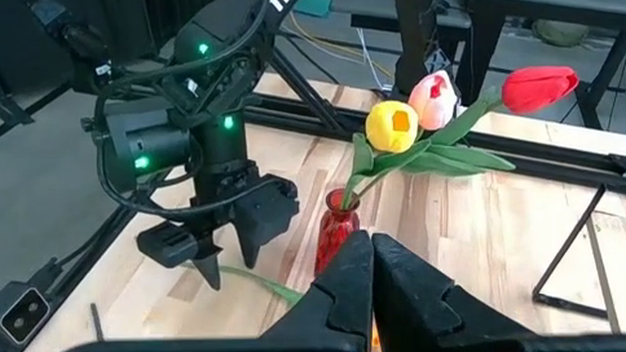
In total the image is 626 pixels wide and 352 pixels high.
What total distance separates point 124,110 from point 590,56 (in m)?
3.57

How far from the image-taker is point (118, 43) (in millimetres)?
2520

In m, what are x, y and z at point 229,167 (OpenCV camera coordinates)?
(-0.084, -0.009, 0.430)

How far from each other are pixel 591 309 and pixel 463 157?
0.31m

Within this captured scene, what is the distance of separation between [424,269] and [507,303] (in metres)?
0.48

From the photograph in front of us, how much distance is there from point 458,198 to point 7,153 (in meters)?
2.08

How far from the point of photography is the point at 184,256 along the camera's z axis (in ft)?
1.34

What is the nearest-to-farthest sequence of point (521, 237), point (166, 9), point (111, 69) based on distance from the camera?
1. point (521, 237)
2. point (111, 69)
3. point (166, 9)

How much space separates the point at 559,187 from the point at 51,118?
91.22 inches

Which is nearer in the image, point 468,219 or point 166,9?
point 468,219

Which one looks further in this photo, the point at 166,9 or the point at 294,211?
the point at 166,9

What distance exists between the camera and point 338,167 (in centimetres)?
66.8

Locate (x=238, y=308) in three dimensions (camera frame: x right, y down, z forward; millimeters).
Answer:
(-82, 148, 473)

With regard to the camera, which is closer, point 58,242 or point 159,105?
point 159,105

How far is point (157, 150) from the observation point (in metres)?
0.38

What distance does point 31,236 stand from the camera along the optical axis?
1.59 meters

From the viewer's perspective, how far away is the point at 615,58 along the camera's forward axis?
6.931 feet

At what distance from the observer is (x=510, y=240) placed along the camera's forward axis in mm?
563

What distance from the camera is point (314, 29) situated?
311.9 cm

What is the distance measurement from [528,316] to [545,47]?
3.25m

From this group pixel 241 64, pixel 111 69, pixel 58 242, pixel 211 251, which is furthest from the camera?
pixel 58 242

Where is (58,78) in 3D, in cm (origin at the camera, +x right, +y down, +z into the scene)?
(-138.5, -53.4, 234.9)

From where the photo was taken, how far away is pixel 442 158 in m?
0.33
